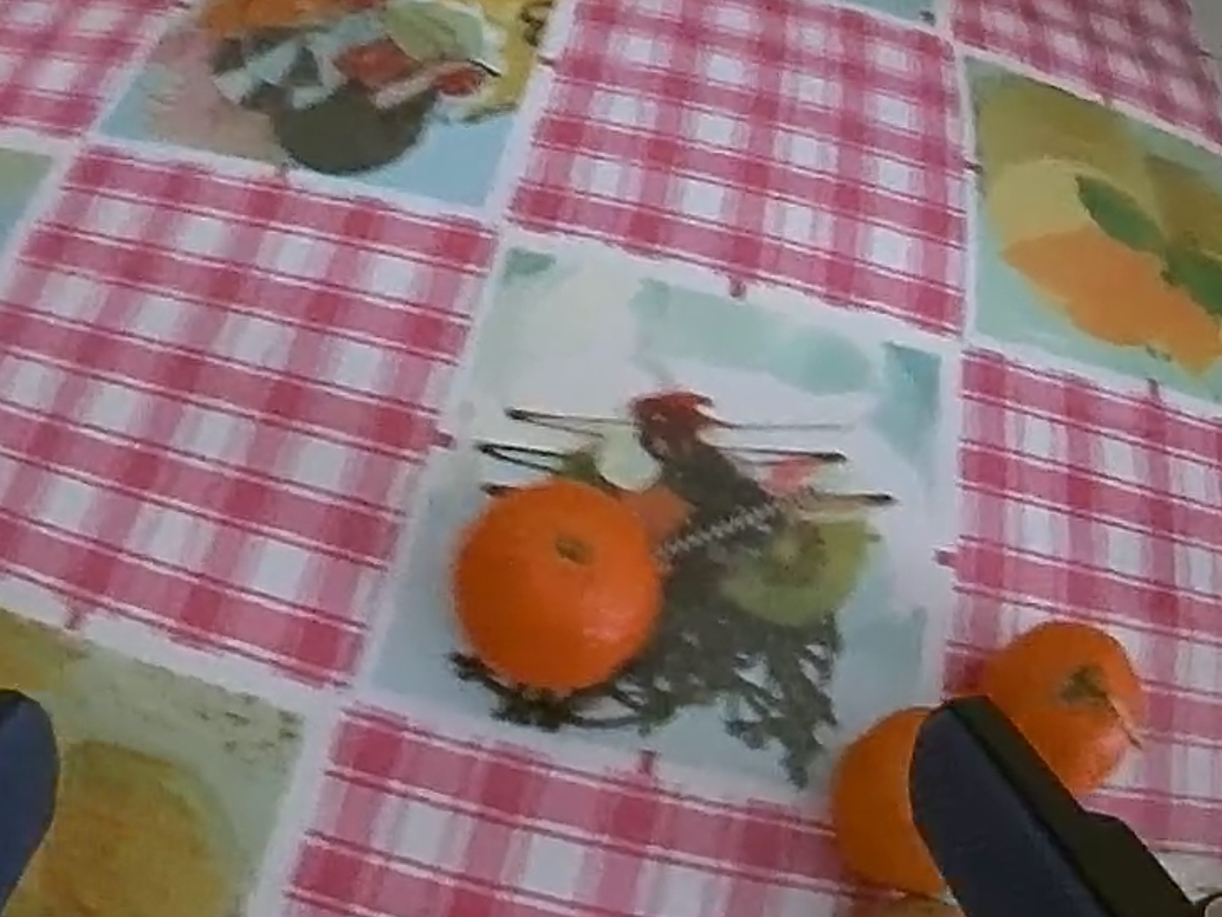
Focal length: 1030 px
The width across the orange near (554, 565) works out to 3.9 cm.
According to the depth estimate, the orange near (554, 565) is 18.4 cm from the camera.
